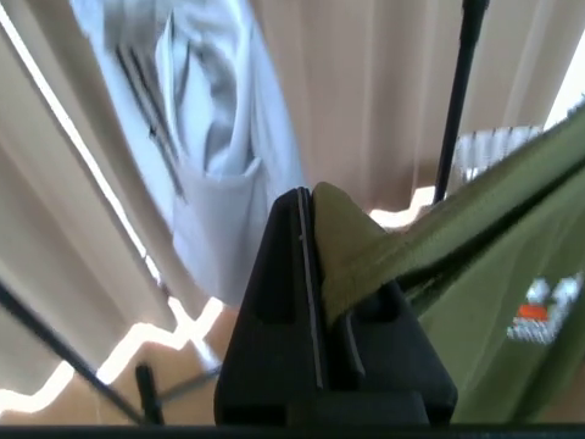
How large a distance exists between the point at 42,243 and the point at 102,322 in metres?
0.306

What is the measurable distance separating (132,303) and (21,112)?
0.552 meters

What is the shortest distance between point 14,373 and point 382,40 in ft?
3.908

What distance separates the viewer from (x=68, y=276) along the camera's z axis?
0.875 m

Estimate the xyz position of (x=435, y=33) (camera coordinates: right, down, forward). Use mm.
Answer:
(314, -412, 891)

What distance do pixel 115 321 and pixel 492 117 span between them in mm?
1240

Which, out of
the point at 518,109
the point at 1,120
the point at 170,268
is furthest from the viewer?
the point at 518,109

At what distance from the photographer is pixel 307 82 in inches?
32.79

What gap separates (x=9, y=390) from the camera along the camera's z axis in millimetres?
1016

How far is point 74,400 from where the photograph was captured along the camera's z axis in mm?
1030

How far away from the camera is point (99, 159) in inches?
27.69

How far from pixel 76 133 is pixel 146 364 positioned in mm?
677

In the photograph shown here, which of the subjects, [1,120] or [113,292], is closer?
[1,120]

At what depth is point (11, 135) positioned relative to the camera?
0.655 meters

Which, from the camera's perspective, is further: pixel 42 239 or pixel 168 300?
pixel 168 300

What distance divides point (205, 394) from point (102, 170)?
0.617m

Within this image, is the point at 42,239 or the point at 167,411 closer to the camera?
the point at 42,239

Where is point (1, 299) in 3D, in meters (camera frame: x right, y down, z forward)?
(-0.371, 0.102, 0.490)

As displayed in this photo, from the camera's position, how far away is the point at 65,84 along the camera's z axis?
59.8 cm

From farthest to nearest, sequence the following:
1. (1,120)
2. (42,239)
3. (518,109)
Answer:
1. (518,109)
2. (42,239)
3. (1,120)

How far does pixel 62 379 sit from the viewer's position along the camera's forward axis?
3.485 ft

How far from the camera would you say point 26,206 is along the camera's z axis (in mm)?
742

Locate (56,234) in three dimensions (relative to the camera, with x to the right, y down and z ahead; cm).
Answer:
(-49.7, 3.2, 81.4)
